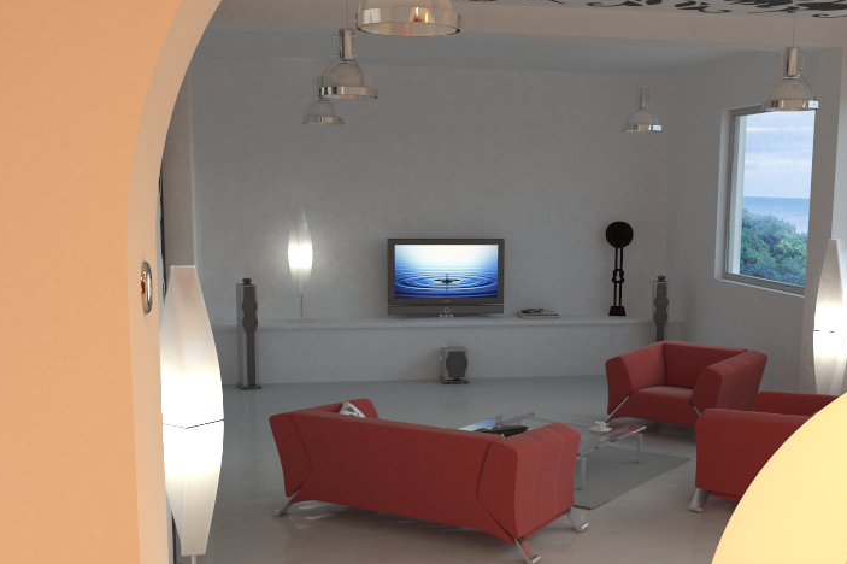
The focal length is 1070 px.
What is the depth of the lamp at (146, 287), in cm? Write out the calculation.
Edge pixels: (146, 262), (147, 313)
Physical size ≈ 10.1 cm
Apparent size = √((147 − 146)² + (313 − 262)²) = 51 px
Depth = focal length × physical size / apparent size = 1070 × 10.1 / 51 = 211.9 cm
